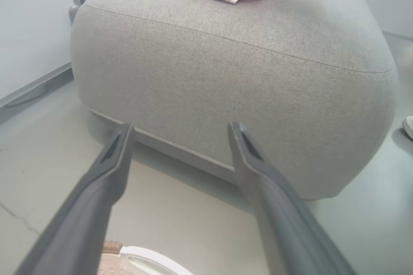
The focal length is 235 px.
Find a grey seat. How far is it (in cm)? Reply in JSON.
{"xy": [237, 74], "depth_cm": 32.0}
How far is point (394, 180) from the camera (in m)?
0.552
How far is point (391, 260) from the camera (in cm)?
41.3
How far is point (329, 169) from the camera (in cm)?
33.2
